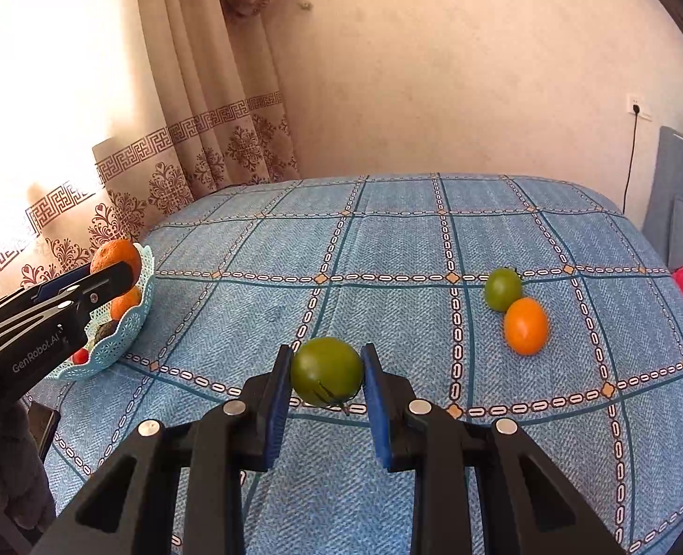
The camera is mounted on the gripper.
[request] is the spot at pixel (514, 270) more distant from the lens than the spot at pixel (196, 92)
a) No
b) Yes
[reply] a)
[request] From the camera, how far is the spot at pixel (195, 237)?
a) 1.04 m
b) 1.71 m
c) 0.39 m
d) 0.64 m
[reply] c)
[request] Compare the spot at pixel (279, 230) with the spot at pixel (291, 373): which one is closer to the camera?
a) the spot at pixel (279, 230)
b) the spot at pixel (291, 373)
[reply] b)
